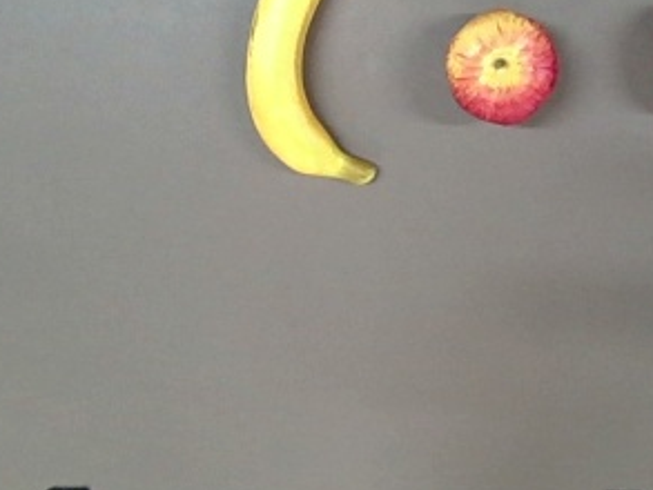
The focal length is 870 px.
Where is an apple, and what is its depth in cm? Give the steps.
Position in the image: (500, 61)
Endpoints: (462, 27), (541, 106)
Size in the image = √((541 - 462)² + (106 - 27)²) = 112 px
Real size ≈ 6.9 cm
Depth = focal length · real size / size in the image = 870 · 6.9 / 112 = 53.6 cm
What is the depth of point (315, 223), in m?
0.63
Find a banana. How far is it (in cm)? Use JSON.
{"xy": [293, 132], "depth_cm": 58.0}
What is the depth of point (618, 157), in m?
0.60
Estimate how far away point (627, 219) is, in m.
0.60
